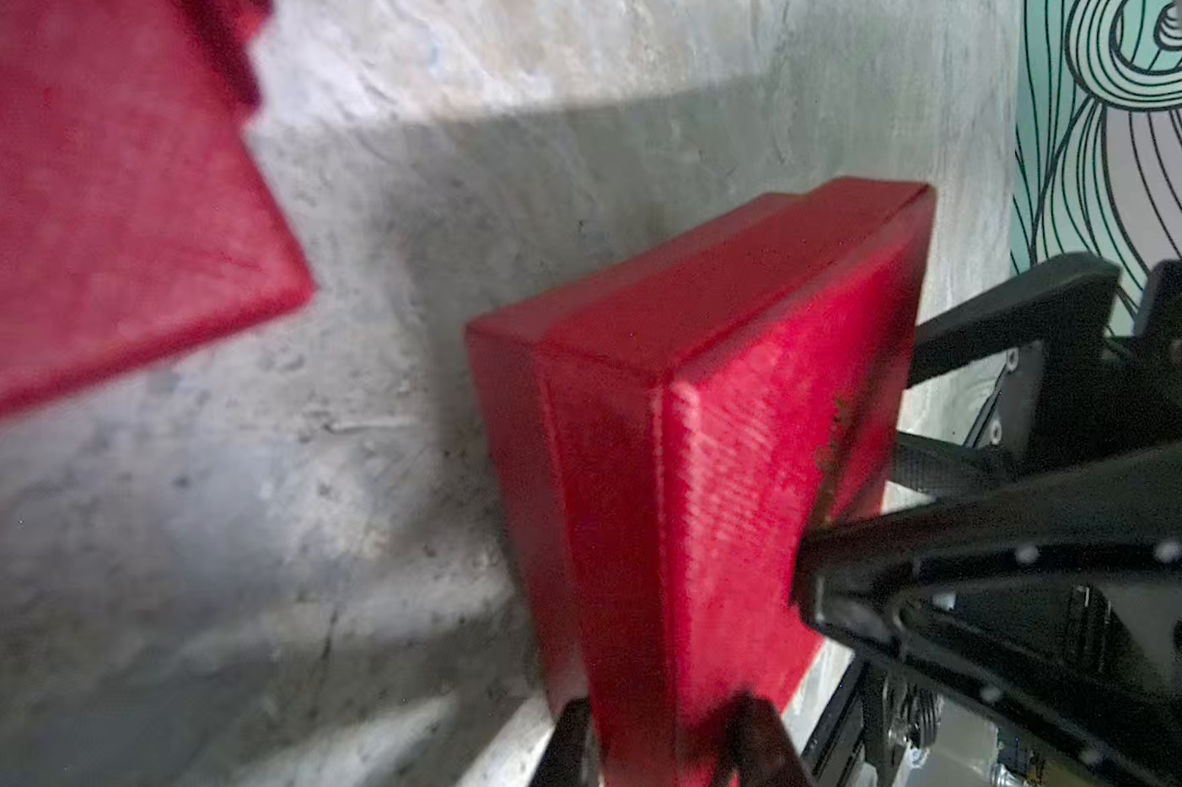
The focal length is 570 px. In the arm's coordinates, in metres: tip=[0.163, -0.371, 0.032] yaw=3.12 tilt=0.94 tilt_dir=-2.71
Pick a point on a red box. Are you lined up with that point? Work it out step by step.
Red box: pixel (690, 388)
Spot straight below the gripper: (661, 718)
Error right in the image ≈ -0.022 m, after correcting for the viewing angle (in raw pixels, the point is right of the landing spot)
Error up in the image ≈ 0.055 m
Image right, in the arm's axes = (cos(yaw), sin(yaw)) = (cos(3.12), sin(3.12)) = (-1.000, 0.022)
Image up, in the arm's axes = (-sin(yaw), cos(yaw)) = (-0.022, -1.000)
Move = error right × image right + error up × image up = -0.022 × (-1.000, 0.022) + 0.055 × (-0.022, -1.000) = (0.021, -0.055) m
Goal = tip + move = (0.163, -0.371) + (0.021, -0.055) = (0.184, -0.426) m
Distance to move = √(0.021² + (-0.055)²) = 0.059 m
Lined up (within 0.02 m)? 0.059 ≥ 0.02, so no
